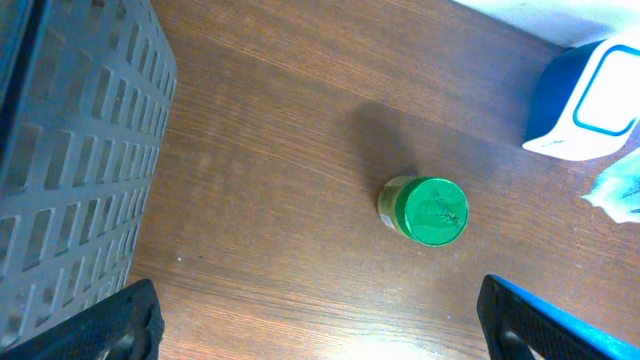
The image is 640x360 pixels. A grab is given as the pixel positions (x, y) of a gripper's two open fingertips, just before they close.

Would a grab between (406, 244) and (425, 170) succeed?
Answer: Yes

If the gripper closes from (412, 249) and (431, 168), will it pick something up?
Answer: Yes

